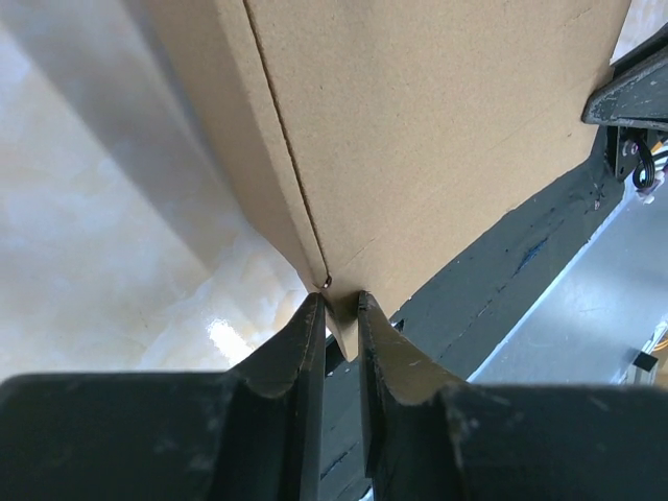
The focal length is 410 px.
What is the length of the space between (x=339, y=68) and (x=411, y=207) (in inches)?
2.23

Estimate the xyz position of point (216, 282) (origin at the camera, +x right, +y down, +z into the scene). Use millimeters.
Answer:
(-49, 12, 162)

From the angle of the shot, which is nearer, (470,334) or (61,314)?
(61,314)

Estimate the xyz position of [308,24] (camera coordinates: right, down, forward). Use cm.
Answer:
(-0.7, -5.0, 9.0)

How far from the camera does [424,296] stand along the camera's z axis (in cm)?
25.0

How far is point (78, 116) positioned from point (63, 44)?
1.9 cm

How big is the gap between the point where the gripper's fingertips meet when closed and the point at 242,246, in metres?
0.05

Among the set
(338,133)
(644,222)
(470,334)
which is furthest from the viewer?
(644,222)

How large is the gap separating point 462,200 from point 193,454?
0.15 meters

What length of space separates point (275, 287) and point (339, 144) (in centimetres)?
8.9

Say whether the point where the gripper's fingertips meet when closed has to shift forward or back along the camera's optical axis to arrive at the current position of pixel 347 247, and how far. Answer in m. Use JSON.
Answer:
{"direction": "back", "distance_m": 0.021}

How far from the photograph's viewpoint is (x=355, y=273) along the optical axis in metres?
0.14

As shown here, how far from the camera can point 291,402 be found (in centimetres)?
5.5

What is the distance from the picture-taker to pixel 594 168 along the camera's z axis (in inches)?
12.98

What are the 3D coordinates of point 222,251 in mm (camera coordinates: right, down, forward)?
(-45, 0, 159)

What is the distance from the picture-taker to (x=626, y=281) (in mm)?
486

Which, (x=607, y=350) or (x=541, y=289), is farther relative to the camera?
(x=607, y=350)

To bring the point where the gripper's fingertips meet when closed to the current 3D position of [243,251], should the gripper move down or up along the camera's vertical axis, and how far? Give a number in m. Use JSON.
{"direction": "up", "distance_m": 0.019}

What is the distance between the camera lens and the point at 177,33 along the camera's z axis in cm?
10.3

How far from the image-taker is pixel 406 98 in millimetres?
116

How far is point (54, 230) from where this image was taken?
0.403 ft

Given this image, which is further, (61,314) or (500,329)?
(500,329)

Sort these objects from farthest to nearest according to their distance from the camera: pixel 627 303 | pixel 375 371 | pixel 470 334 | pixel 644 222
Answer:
pixel 627 303
pixel 644 222
pixel 470 334
pixel 375 371

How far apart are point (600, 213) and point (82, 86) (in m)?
0.39

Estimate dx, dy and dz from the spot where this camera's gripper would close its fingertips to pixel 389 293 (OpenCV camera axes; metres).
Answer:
(0.019, -0.003, 0.008)

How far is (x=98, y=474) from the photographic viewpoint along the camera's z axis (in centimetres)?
2.9

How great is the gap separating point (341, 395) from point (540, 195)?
19.9 cm
